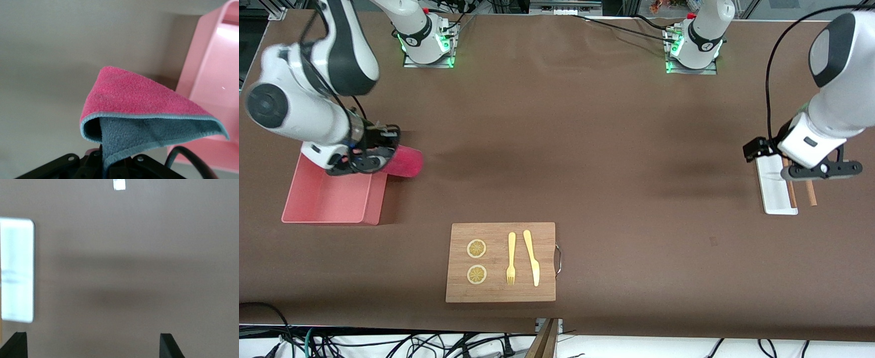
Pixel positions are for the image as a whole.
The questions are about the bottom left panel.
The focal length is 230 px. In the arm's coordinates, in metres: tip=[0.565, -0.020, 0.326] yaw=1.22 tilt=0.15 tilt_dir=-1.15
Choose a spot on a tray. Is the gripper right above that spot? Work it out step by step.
Tray: pixel (16, 285)
Spot straight below the gripper: (120, 252)
Gap right in the picture ≈ -0.240 m
Gap up in the picture ≈ -0.076 m
Picture right, in the arm's axes = (cos(yaw), sin(yaw)) = (cos(1.22), sin(1.22)) = (0.344, 0.939)
Picture up, in the arm's axes = (-sin(yaw), cos(yaw)) = (-0.939, 0.344)
Move = gap right × picture right + gap up × picture up = -0.240 × (0.344, 0.939) + (-0.076) × (-0.939, 0.344) = (-0.011, -0.252) m
Goal = tip + move = (0.565, -0.020) + (-0.011, -0.252) = (0.554, -0.272) m
Length of the move = √((-0.011)² + (-0.252)²) = 0.252 m
Lined up (within 0.02 m)? 0.252 ≥ 0.02, so no
